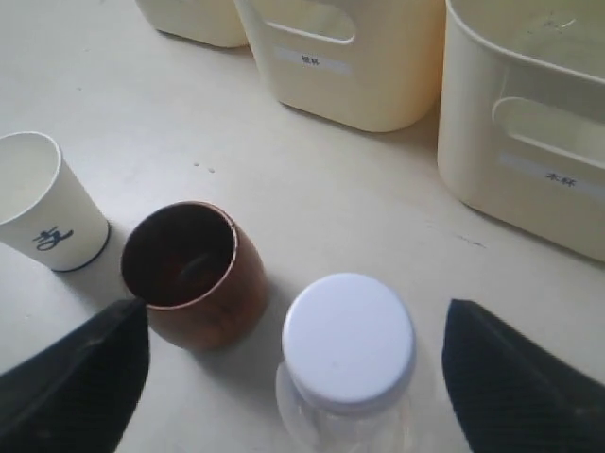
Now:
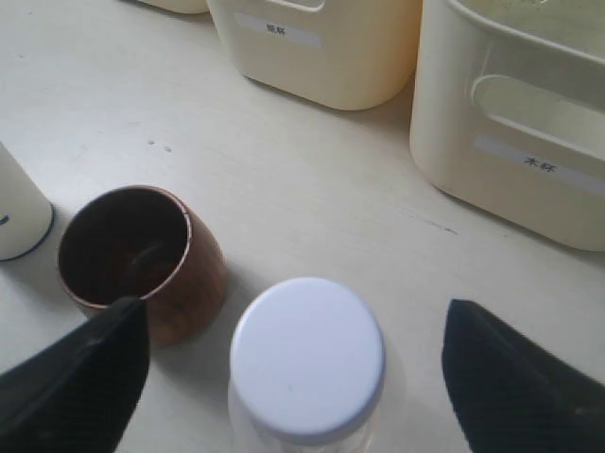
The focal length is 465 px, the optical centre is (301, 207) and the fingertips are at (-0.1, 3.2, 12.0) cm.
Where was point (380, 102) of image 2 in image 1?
[408, 124]
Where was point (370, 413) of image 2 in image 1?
[404, 389]
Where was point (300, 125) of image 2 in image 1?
[332, 147]
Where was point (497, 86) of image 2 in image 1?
[519, 108]
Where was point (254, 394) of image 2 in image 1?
[306, 368]
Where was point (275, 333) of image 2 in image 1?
[322, 319]
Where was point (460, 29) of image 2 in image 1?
[479, 57]
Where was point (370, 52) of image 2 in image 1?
[397, 78]
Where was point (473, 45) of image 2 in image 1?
[491, 71]
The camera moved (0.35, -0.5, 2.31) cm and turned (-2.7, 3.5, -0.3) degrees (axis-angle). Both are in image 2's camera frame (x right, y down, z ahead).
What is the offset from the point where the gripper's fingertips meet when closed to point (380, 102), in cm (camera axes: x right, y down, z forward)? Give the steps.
In image 1: (408, 124)
Lens distortion: small
Without the rotation = (408, 124) rotated by (2.7, -3.5, 0.3) degrees = (380, 103)
Disparity in y = 103 - 102 = 1 px, too small to triangulate
Depth: about 35.4 cm
Right of the camera = (x - centre x) * depth / focal length = (380 - 301) * 35.4 / 465 = 6.0 cm
Down from the camera = (y - centre y) * depth / focal length = (102 - 207) * 35.4 / 465 = -8.0 cm
Offset = (right, down, depth) - fingertips = (6.0, -8.0, 35.4) - (-0.1, 3.2, 12.0) = (6.1, -11.2, 23.4) cm
Would closing now pinch that exact spot? no
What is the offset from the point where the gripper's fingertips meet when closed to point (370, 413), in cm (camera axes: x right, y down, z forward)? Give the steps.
In image 1: (404, 389)
Lens distortion: small
Without the rotation = (404, 389) rotated by (2.7, -3.5, 0.3) degrees = (372, 363)
Disparity in y = 363 - 413 = -50 px
Pixels from centre = 363 - 207 = 156 px
Depth = (focal length * move down - pixels from centre * move ahead) / disparity = (465 * (-0.5) - 156 * 2.31) / (-50) = (-232.5 - 360.36) / (-50) = -592.86 / (-50) = 11.9 cm
Right of the camera = (x - centre x) * depth / focal length = (370 - 301) * 11.9 / 465 = 1.8 cm
Down from the camera = (y - centre y) * depth / focal length = (413 - 207) * 11.9 / 465 = 5.3 cm
Offset = (right, down, depth) - fingertips = (1.8, 5.3, 11.9) - (-0.1, 3.2, 12.0) = (1.9, 2.1, -0.1) cm
Would closing now pinch that exact spot? maybe
